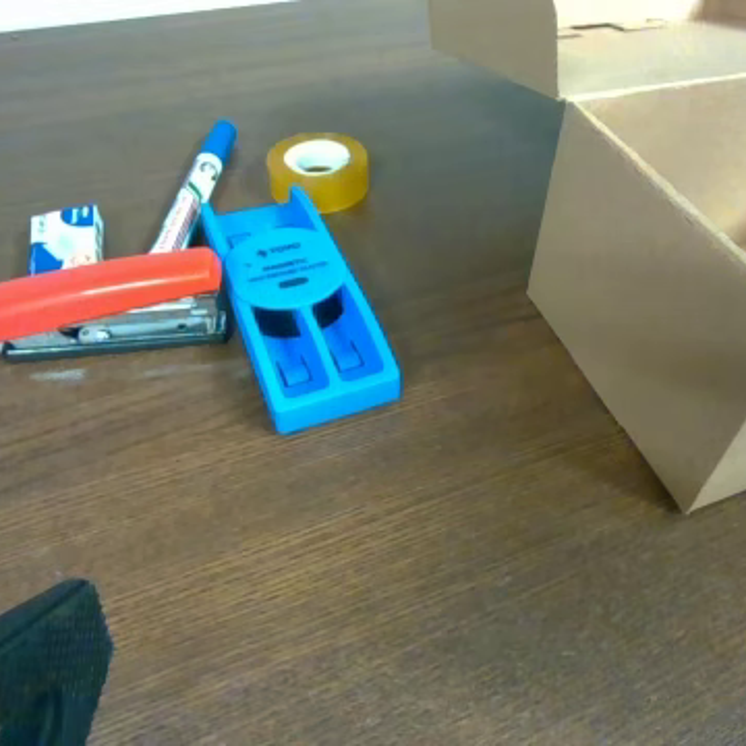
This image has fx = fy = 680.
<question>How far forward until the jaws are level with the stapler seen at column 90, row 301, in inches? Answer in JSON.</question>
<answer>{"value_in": 7.2}</answer>
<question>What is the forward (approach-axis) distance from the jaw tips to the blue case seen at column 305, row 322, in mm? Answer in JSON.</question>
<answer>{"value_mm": 192}</answer>
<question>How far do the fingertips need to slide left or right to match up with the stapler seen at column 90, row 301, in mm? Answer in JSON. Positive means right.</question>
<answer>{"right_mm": -142}</answer>
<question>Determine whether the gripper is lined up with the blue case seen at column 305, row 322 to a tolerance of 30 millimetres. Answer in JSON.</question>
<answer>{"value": false}</answer>
